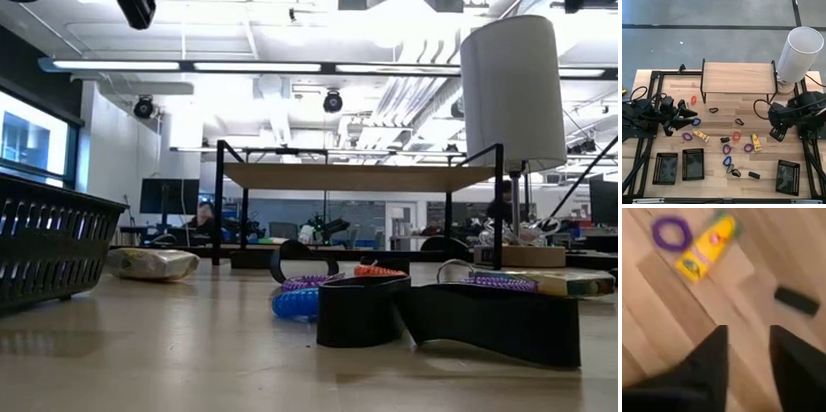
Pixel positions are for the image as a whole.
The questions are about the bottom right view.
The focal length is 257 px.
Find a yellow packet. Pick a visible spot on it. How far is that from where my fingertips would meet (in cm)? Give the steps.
Where the fingertips would meet: pixel (753, 334), depth ≈ 10.9 cm
Yellow packet: pixel (706, 247), depth ≈ 32.7 cm
Forward = object depth - fingertip depth = 32.7 - 10.9 = 21.8 cm
Right of the fingertips ≈ -4.0 cm
Down from the fingertips ≈ -7.3 cm
Distance = √(forward² + right² + down²) = √(21.8² + (-4.0)² + (-7.3)²) = 23.3 cm
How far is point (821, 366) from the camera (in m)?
0.069
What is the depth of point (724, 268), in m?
0.346
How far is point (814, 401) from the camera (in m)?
0.064
